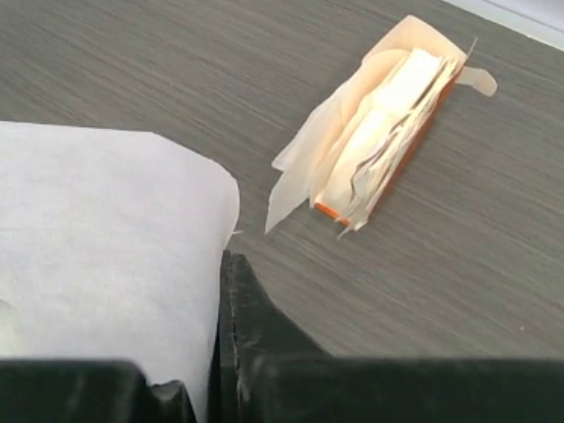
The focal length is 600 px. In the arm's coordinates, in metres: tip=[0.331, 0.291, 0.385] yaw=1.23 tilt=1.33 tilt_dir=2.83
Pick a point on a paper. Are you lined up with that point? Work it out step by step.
Paper: at (93, 229)
Going straight down, the gripper lands at: (217, 266)
Error right in the picture ≈ -0.020 m
Error up in the picture ≈ -0.004 m
Picture right, in the arm's axes = (cos(yaw), sin(yaw)) = (cos(1.23), sin(1.23)) = (0.334, 0.942)
Picture up, in the arm's axes = (-sin(yaw), cos(yaw)) = (-0.942, 0.334)
Move = error right * picture right + error up * picture up = -0.020 * (0.334, 0.942) + (-0.004) * (-0.942, 0.334) = (-0.003, -0.020) m
Goal = tip + move = (0.331, 0.291) + (-0.003, -0.020) = (0.328, 0.271) m
Length of the move = sqrt((-0.003)^2 + (-0.020)^2) = 0.02022 m
Lined up (within 0.02 m)? 0.02022 >= 0.02, so no
